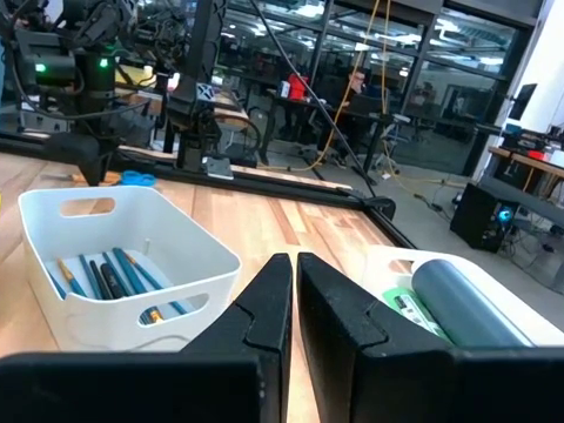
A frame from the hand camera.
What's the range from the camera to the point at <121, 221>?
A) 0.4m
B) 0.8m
A
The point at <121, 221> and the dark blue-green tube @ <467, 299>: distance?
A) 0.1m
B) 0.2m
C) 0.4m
C
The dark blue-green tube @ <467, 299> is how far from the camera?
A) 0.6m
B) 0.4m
B
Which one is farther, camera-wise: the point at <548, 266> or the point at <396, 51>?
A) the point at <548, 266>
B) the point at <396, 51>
B
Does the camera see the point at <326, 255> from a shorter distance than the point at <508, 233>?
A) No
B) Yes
B
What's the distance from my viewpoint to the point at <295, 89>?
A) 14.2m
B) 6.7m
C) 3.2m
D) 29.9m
C
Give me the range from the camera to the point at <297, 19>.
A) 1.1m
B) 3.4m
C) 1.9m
B
